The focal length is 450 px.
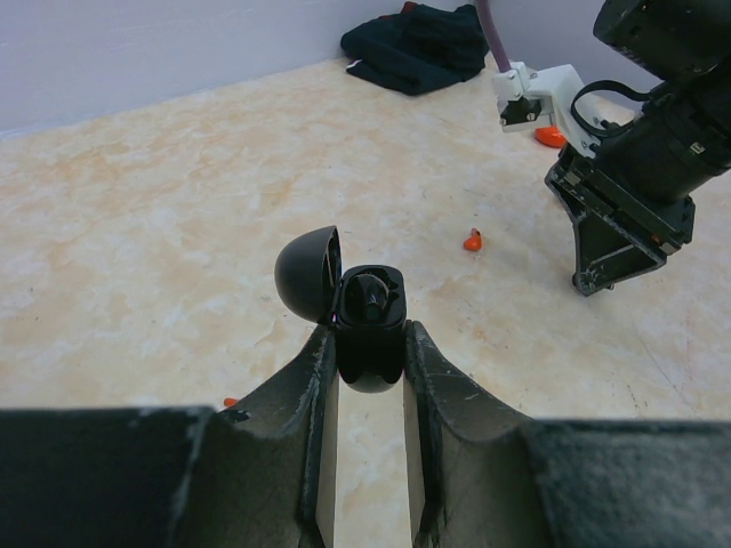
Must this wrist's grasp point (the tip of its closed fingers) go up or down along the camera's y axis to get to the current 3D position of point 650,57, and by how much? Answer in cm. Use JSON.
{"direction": "up", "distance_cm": 13.5}

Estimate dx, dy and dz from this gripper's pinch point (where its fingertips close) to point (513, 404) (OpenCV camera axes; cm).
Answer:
(9.6, 7.0, 15.4)

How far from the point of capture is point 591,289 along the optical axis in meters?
0.36

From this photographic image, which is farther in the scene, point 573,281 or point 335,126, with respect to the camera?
point 335,126

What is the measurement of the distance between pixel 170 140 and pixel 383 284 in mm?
467

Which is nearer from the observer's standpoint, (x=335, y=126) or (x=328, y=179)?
(x=328, y=179)

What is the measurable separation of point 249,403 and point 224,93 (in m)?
0.61

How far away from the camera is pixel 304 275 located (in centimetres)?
12.3

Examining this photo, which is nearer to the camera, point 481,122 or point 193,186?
point 193,186

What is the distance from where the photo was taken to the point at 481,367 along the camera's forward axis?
32.4 cm

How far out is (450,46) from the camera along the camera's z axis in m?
0.64

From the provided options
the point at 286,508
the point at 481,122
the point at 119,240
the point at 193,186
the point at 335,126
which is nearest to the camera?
the point at 286,508

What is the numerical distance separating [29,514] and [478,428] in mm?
56

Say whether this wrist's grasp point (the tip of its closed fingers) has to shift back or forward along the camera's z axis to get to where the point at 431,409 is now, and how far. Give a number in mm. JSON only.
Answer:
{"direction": "back", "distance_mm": 65}

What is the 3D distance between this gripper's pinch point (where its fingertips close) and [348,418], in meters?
0.16

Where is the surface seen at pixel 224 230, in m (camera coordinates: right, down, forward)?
(-0.133, -0.041, 0.405)

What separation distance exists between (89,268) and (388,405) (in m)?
0.27

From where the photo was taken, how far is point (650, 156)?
0.904 feet

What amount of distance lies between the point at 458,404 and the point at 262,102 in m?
0.59

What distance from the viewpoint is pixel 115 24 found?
0.49m

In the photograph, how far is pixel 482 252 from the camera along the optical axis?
1.347 feet

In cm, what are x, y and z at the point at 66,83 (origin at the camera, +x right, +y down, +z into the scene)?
(-34.1, -21.4, 49.4)

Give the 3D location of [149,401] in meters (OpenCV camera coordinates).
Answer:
(-0.143, 0.081, 0.285)

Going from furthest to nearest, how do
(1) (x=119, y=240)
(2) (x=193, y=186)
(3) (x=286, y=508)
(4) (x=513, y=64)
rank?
(2) (x=193, y=186)
(1) (x=119, y=240)
(4) (x=513, y=64)
(3) (x=286, y=508)

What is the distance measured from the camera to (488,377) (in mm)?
318

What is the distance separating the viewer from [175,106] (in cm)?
56.1

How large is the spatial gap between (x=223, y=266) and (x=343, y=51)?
49.6cm
